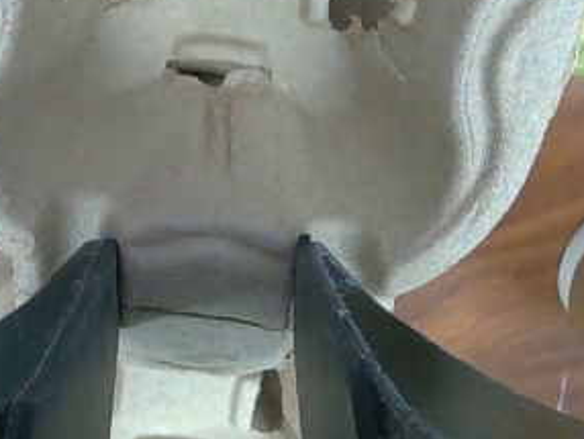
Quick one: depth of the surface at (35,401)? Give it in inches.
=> About 3 inches.
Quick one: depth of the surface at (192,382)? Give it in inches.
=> About 7 inches.
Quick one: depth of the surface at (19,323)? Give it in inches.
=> About 4 inches.
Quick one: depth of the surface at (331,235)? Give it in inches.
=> About 6 inches.
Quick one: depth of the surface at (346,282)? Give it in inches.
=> About 5 inches.
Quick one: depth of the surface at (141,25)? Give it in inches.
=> About 6 inches.
